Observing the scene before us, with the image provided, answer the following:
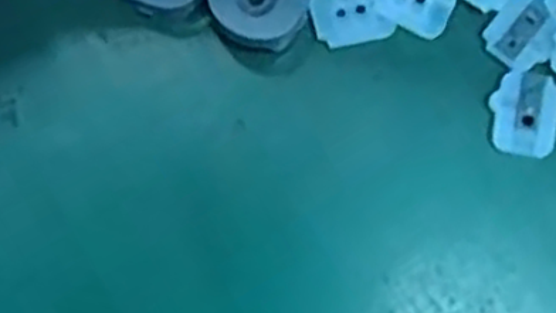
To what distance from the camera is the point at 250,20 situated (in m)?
0.24

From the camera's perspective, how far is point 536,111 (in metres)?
0.25

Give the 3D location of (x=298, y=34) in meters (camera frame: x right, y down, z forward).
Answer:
(0.005, -0.032, 0.257)

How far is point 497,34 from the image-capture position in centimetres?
25.4

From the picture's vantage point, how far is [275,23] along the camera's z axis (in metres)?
0.24

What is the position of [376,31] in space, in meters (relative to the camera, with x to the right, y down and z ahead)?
(0.026, -0.033, 0.257)

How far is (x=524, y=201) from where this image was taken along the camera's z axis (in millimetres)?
365

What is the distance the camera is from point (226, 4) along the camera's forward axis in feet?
0.80

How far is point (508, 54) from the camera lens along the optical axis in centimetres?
25.4

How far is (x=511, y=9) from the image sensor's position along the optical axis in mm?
257

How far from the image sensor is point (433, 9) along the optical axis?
25.7 centimetres
